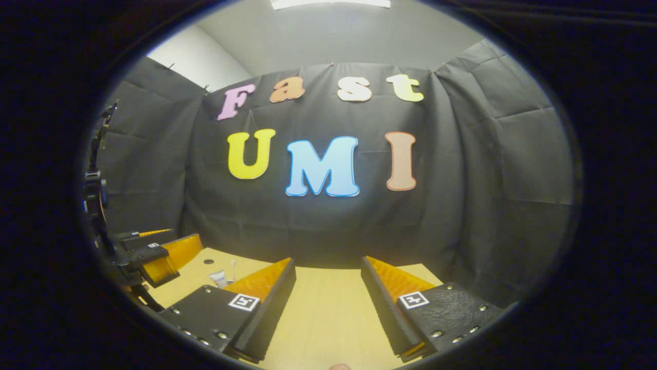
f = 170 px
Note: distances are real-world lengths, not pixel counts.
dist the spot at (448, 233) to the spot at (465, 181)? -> 13.6 inches.
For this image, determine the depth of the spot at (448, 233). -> 29.6 inches.
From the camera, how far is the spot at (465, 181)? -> 27.6 inches.
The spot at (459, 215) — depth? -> 28.7 inches.
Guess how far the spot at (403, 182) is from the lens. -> 30.3 inches.
